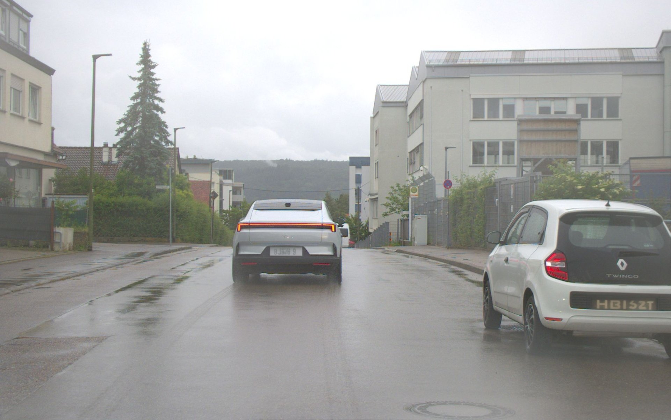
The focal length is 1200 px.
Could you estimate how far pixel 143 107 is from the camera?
6779 cm

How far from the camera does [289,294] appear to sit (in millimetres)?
18340

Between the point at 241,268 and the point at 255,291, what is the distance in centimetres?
49

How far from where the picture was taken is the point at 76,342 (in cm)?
1231

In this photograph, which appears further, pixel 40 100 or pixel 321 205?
pixel 40 100

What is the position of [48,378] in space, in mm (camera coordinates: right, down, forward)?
(-2326, 1397, 9779)

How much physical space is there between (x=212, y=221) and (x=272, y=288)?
5665cm

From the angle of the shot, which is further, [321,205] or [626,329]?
[321,205]

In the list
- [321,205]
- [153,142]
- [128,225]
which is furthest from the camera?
[153,142]

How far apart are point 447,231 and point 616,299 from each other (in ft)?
147

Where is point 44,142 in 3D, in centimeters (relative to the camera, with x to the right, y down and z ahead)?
(-1092, -237, 4525)

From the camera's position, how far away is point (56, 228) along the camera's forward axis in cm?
3598

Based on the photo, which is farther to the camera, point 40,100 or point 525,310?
point 40,100

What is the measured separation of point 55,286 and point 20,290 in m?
1.46

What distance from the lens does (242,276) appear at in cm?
2056

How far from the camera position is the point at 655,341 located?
37.9ft

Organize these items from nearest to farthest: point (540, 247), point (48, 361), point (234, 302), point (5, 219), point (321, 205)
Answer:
point (48, 361) → point (540, 247) → point (234, 302) → point (321, 205) → point (5, 219)

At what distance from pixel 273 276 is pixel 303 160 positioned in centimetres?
203

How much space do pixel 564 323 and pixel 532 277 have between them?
736 mm

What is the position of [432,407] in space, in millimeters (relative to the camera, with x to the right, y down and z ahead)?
(708, 1427, 8546)

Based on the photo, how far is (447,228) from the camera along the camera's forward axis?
183ft

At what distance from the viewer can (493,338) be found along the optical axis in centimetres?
1381

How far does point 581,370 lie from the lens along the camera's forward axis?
11365 mm
